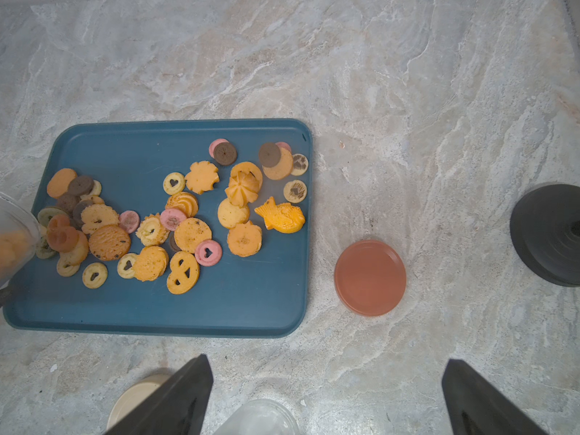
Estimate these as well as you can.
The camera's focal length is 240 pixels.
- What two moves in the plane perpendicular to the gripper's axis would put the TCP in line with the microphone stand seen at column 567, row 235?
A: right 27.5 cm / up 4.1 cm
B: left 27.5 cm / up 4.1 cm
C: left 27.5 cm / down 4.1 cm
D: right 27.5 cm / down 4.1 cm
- D
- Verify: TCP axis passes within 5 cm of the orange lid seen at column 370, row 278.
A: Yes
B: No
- B
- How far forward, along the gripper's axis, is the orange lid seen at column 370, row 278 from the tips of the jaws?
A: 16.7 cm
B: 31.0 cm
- A
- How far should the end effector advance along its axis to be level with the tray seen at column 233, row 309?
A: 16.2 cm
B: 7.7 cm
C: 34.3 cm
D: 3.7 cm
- A
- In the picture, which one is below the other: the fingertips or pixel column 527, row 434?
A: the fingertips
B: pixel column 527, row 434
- B
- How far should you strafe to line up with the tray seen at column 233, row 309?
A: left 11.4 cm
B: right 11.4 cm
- A
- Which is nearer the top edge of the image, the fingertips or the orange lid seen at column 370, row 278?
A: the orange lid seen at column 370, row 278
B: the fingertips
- A
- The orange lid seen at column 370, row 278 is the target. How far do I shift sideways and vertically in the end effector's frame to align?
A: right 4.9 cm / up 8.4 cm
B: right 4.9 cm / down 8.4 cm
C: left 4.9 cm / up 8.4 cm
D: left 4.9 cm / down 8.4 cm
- B
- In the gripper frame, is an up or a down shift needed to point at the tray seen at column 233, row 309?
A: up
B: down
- B
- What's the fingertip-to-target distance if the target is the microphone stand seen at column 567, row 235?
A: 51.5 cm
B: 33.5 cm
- B
